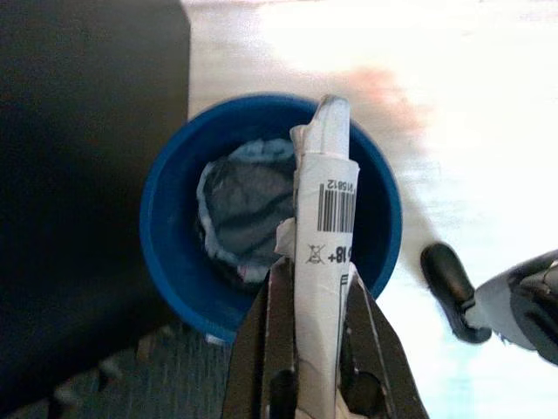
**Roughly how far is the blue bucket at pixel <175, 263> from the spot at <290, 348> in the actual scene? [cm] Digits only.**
37.8

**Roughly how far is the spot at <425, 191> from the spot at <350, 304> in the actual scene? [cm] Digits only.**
61.1

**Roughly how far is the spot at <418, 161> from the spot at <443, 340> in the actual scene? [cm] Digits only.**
31.9

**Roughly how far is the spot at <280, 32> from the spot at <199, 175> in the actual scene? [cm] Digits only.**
38.0

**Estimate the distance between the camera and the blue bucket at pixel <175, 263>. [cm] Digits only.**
42.2

